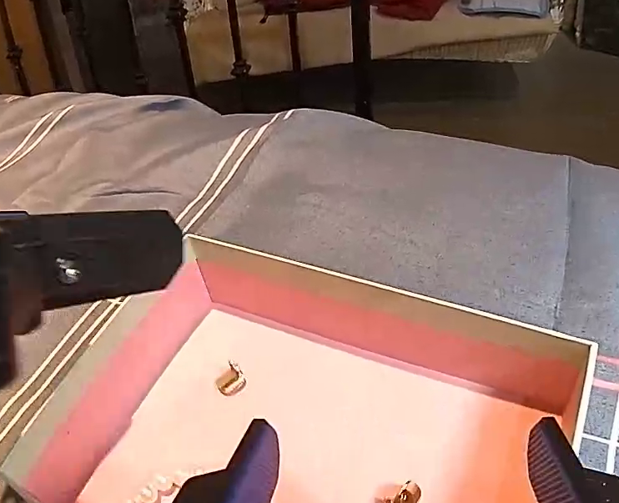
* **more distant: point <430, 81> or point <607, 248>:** point <430, 81>
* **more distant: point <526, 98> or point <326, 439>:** point <526, 98>
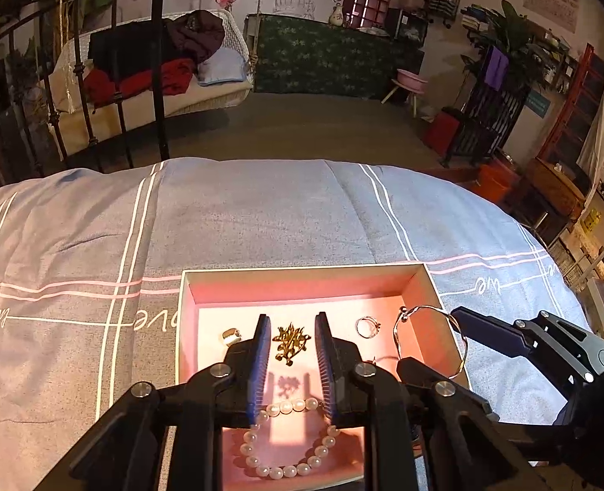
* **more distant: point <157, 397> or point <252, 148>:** point <252, 148>
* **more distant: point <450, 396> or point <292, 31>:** point <292, 31>
